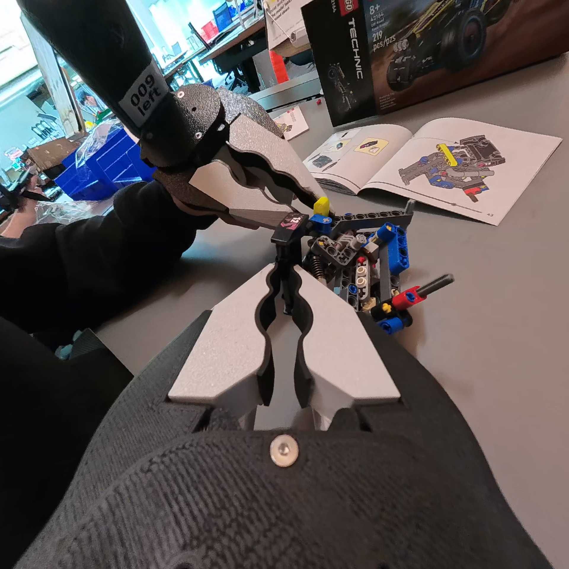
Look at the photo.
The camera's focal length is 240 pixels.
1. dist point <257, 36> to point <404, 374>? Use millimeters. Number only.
2391
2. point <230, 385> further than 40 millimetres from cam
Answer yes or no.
Yes
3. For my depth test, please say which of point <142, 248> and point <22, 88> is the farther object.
point <22, 88>
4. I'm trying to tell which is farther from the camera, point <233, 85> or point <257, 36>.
point <233, 85>
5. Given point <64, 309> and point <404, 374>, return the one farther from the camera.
point <64, 309>
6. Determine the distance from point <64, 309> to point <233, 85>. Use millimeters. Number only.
5191
